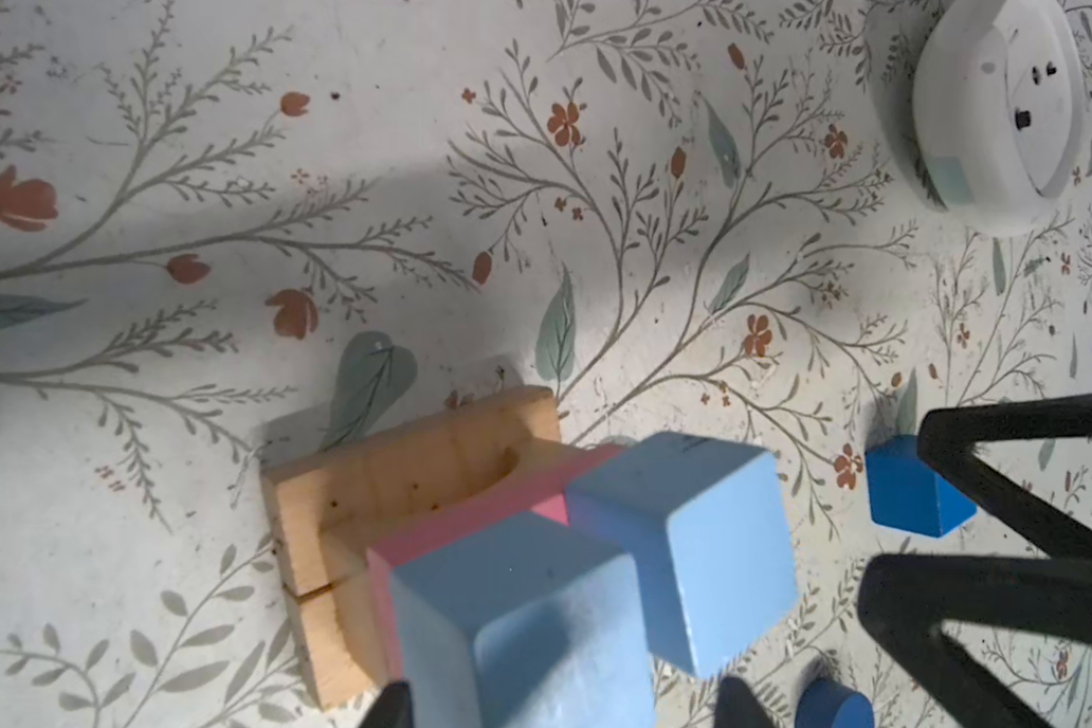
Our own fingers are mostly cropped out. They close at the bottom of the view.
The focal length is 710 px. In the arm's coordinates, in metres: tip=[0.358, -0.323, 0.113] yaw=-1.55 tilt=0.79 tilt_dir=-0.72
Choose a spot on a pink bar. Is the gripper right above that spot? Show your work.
Pink bar: pixel (479, 519)
Where the gripper would land: (523, 704)
Error right in the picture ≈ 0.010 m (measured parallel to the ground, though from here the point appears left of the landing spot)
Error up in the picture ≈ 0.018 m
Picture right, in the arm's axes = (cos(yaw), sin(yaw)) = (cos(-1.55), sin(-1.55)) = (0.021, -1.000)
Picture up, in the arm's axes = (-sin(yaw), cos(yaw)) = (1.000, 0.021)
Move = error right · picture right + error up · picture up = 0.010 · (0.021, -1.000) + 0.018 · (1.000, 0.021) = (0.018, -0.010) m
Goal = tip + move = (0.358, -0.323) + (0.018, -0.010) = (0.376, -0.333) m
Length of the move = √(0.018² + (-0.010)²) = 0.021 m
Lined up (within 0.02 m)? 0.021 ≥ 0.02, so no
